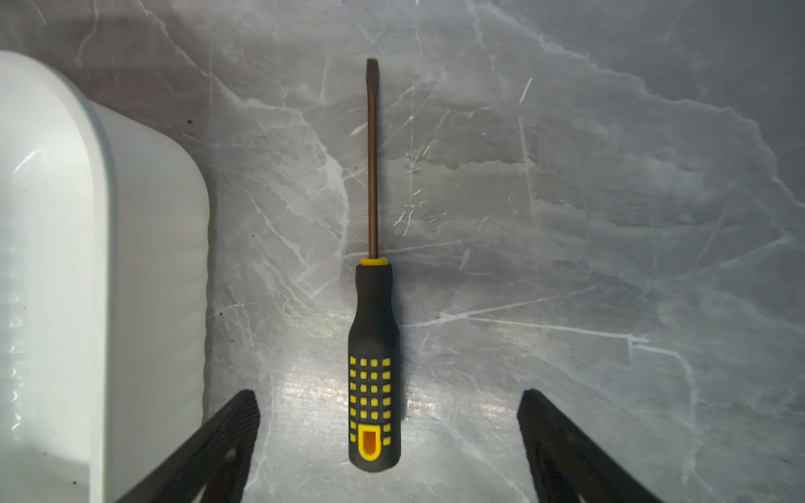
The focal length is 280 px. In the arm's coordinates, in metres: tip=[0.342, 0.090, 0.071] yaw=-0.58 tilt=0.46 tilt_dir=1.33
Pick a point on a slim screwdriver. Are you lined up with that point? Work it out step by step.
Slim screwdriver: pixel (375, 393)
Going straight down, the gripper lands at: (409, 343)
Gap right in the image ≈ -0.013 m
Gap up in the image ≈ -0.013 m
Image right, in the arm's axes = (cos(yaw), sin(yaw)) = (cos(-0.58), sin(-0.58)) = (0.836, -0.548)
Image up, in the arm's axes = (-sin(yaw), cos(yaw)) = (0.548, 0.836)
Move = gap right × image right + gap up × image up = -0.013 × (0.836, -0.548) + (-0.013) × (0.548, 0.836) = (-0.018, -0.004) m
New position = tip + move = (0.342, 0.090) + (-0.018, -0.004) = (0.324, 0.086) m
Distance to move = √((-0.018)² + (-0.004)²) = 0.018 m
Lined up (within 0.02 m)? 0.018 < 0.02, so yes
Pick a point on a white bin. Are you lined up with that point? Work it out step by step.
White bin: pixel (105, 203)
Going straight down, the gripper lands at: (409, 343)
Gap right in the image ≈ -0.104 m
Gap up in the image ≈ 0.064 m
Image right, in the arm's axes = (cos(yaw), sin(yaw)) = (cos(-0.58), sin(-0.58)) = (0.836, -0.548)
Image up, in the arm's axes = (-sin(yaw), cos(yaw)) = (0.548, 0.836)
Move = gap right × image right + gap up × image up = -0.104 × (0.836, -0.548) + 0.064 × (0.548, 0.836) = (-0.052, 0.110) m
New position = tip + move = (0.342, 0.090) + (-0.052, 0.110) = (0.290, 0.200) m
Distance to move = √((-0.052)² + 0.110²) = 0.122 m
Lined up (within 0.02 m)? 0.122 ≥ 0.02, so no
